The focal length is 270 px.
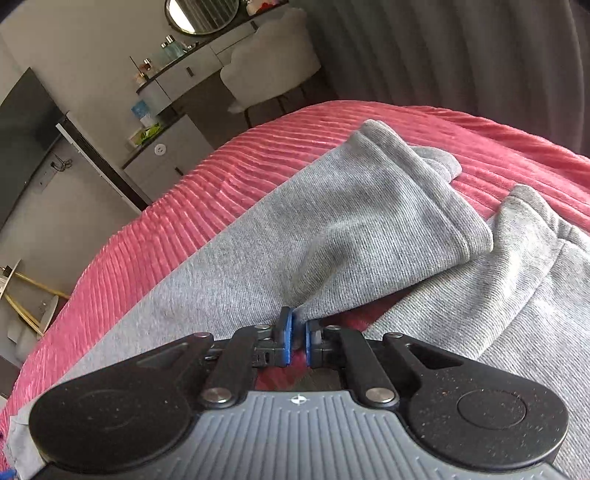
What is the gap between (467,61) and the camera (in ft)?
1.848

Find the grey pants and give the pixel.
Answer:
(332, 236)

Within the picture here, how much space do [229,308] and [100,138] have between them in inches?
64.28

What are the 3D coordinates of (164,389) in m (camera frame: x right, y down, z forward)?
(-0.033, 0.033, 0.055)

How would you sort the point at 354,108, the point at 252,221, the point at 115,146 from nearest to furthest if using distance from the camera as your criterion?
the point at 252,221 → the point at 354,108 → the point at 115,146

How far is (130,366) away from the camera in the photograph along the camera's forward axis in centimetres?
6.2

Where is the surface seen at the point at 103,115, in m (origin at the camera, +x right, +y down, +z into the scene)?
(-1.110, -0.784, 1.132)

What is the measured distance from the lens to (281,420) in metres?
0.050

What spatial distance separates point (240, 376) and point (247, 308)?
0.117m

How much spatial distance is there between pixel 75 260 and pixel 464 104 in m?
2.354

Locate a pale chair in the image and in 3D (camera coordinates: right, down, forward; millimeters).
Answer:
(273, 54), at (-99, -774, 876)

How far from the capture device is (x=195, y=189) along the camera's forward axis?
348mm

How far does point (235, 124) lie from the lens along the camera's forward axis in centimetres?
126.9

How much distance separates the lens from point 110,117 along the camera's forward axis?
1159 mm

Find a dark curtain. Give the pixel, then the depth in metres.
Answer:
[460, 54], 0.562 metres

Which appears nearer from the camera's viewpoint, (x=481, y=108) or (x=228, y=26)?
(x=481, y=108)

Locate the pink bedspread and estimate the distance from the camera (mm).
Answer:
[207, 195], 322 mm

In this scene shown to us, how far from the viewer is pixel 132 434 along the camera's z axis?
0.039 m

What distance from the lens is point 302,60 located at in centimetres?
94.4

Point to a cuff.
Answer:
(416,178)

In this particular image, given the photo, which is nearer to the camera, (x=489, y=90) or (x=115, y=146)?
(x=489, y=90)

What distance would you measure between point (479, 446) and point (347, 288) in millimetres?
100

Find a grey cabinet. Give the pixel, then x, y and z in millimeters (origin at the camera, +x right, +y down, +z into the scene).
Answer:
(165, 155), at (-620, -453, 1121)
